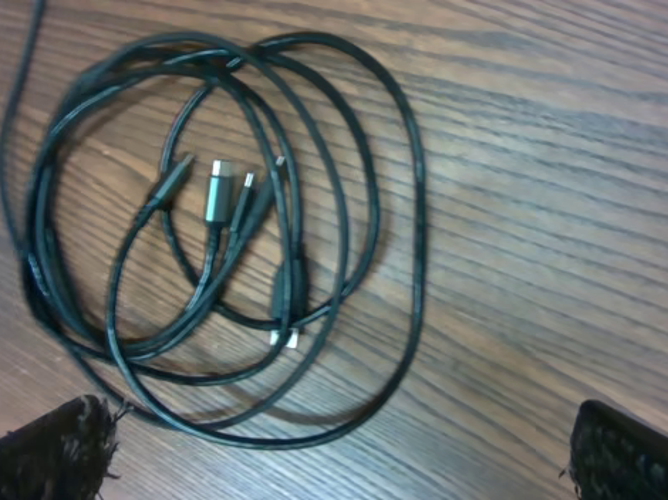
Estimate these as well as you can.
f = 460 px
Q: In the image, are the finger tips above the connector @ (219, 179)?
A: No
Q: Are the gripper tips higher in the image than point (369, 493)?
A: Yes
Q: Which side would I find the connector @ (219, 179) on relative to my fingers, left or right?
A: Left
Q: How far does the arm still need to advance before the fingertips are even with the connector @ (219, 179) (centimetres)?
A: 14.1 cm
